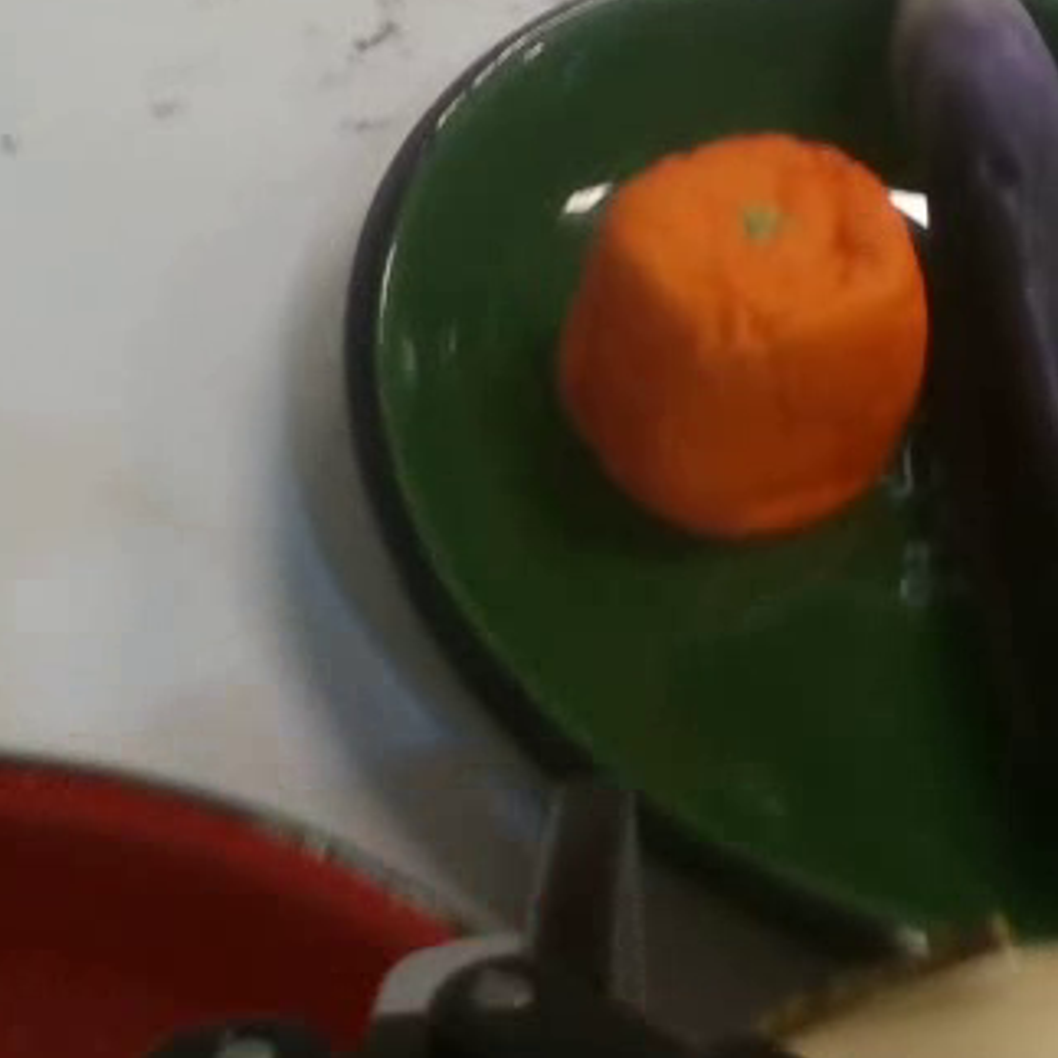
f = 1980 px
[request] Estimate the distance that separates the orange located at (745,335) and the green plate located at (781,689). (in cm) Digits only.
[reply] 6.1
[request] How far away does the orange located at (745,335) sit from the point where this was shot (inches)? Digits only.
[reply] 12.6
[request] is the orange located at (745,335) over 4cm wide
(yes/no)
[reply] yes
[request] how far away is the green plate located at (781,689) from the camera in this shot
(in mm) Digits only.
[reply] 334
